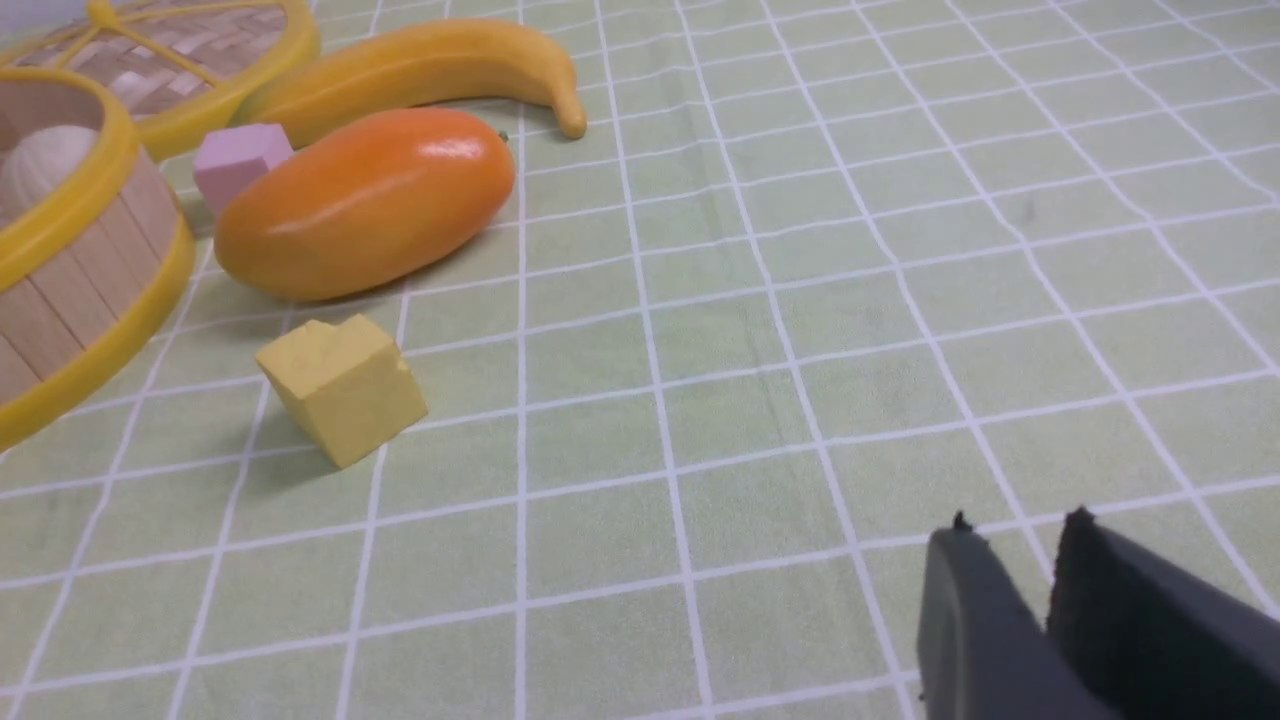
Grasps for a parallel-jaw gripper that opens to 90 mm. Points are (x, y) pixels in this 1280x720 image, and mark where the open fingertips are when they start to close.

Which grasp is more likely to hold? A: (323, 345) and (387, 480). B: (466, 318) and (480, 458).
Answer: A

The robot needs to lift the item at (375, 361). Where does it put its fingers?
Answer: [[273, 452], [425, 360]]

